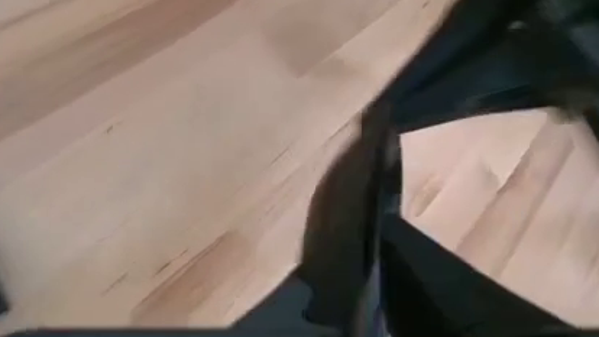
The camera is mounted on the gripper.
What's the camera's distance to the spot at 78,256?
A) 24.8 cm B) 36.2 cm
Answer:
A) 24.8 cm
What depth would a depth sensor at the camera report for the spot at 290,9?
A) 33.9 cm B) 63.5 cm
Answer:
A) 33.9 cm
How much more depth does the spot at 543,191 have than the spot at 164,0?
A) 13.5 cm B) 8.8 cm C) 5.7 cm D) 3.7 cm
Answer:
A) 13.5 cm
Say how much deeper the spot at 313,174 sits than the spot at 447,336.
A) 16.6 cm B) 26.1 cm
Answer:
B) 26.1 cm
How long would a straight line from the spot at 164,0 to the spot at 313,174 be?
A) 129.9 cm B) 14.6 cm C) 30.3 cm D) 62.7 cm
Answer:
B) 14.6 cm
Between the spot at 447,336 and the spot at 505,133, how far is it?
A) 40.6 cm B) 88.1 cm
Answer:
A) 40.6 cm
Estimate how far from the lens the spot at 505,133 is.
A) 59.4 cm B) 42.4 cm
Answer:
B) 42.4 cm
